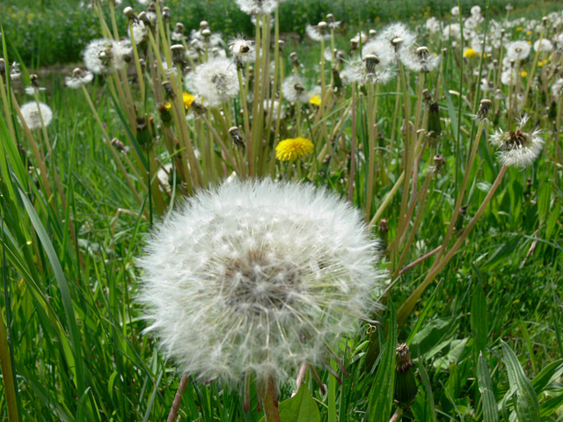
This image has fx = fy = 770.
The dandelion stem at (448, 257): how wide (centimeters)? 0.4 cm.
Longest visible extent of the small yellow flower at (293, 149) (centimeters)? 3.6 cm.
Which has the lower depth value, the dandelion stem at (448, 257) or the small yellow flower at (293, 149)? The dandelion stem.
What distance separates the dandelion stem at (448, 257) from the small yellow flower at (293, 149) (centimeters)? 23.7 cm.
